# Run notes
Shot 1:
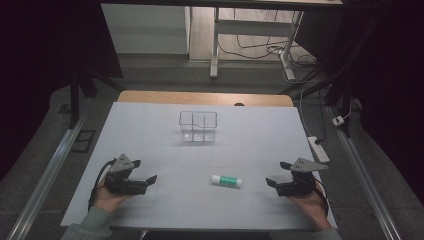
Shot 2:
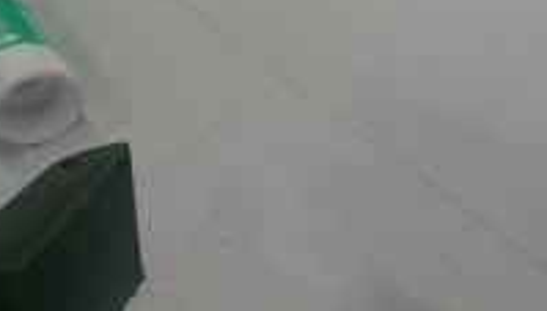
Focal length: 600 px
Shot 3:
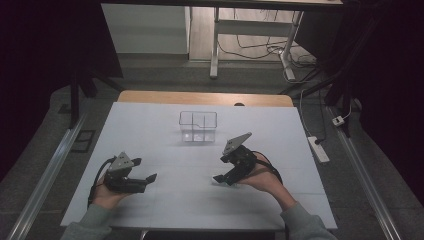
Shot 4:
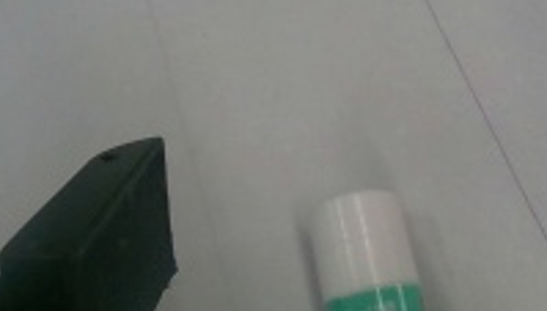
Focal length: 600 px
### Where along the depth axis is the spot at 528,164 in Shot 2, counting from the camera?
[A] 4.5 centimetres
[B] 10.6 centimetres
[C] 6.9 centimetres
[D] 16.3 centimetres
D

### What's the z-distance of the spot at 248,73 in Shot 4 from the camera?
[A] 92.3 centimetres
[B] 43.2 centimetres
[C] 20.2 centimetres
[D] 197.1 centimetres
C

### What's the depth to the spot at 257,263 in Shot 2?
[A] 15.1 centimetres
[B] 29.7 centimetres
A

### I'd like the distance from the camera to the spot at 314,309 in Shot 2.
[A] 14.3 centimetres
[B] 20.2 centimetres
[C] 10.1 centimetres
A

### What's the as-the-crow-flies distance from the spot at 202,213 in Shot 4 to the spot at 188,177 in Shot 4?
1.3 centimetres

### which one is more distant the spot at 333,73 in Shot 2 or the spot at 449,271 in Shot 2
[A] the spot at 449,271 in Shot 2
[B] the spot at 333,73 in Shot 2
B

